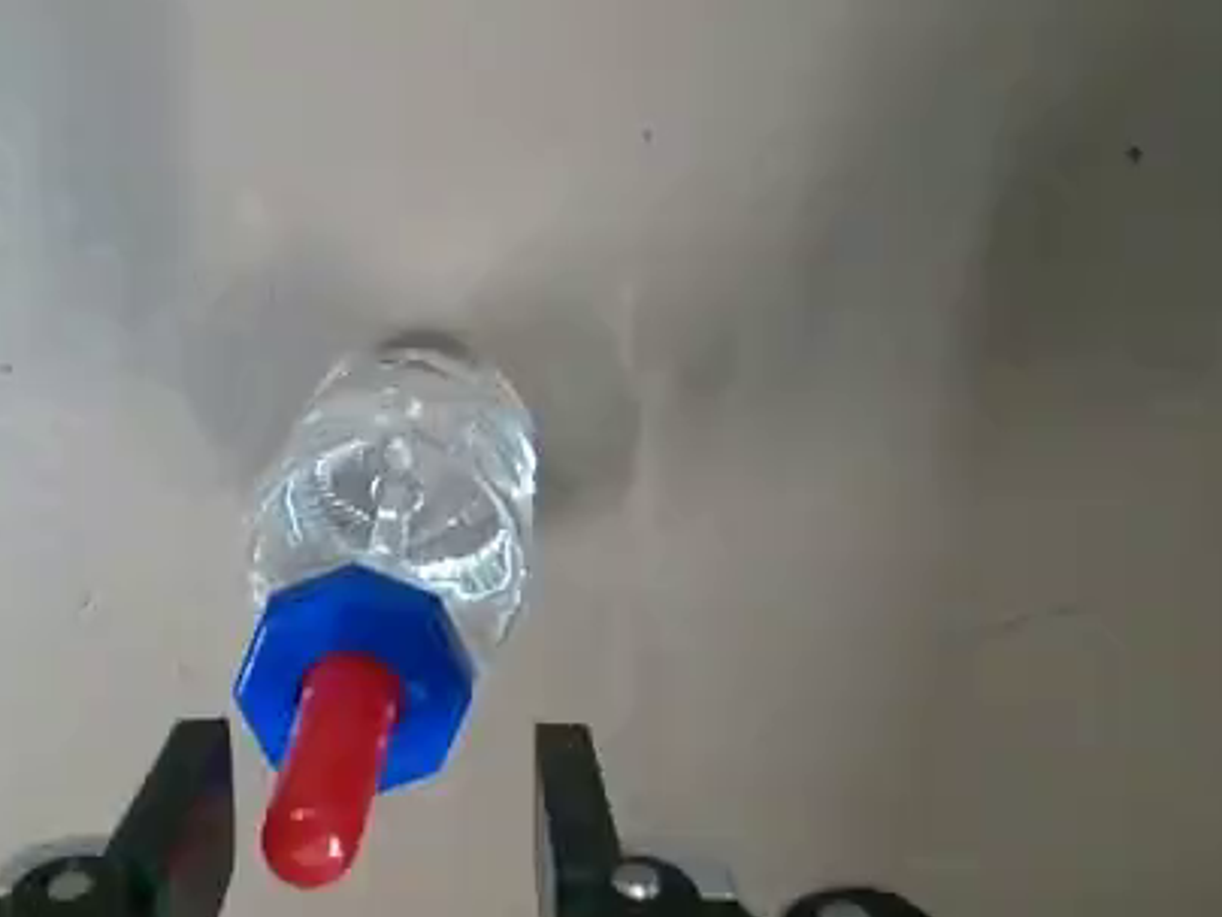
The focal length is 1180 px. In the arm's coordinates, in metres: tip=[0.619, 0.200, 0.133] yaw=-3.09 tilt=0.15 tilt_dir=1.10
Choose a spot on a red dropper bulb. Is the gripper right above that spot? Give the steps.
Red dropper bulb: pixel (349, 694)
Where the gripper would land: (394, 742)
Error right in the picture ≈ -0.007 m
Error up in the picture ≈ 0.003 m
Picture right, in the arm's axes = (cos(yaw), sin(yaw)) = (cos(-3.09), sin(-3.09)) = (-0.999, -0.052)
Picture up, in the arm's axes = (-sin(yaw), cos(yaw)) = (0.052, -0.999)
Move = error right × picture right + error up × picture up = -0.007 × (-0.999, -0.052) + 0.003 × (0.052, -0.999) = (0.007, -0.003) m
Target = tip + move = (0.619, 0.200) + (0.007, -0.003) = (0.626, 0.197) m
Distance to move = √(0.007² + (-0.003)²) = 0.008 m
Lined up (within 0.02 m)? 0.008 < 0.02, so yes
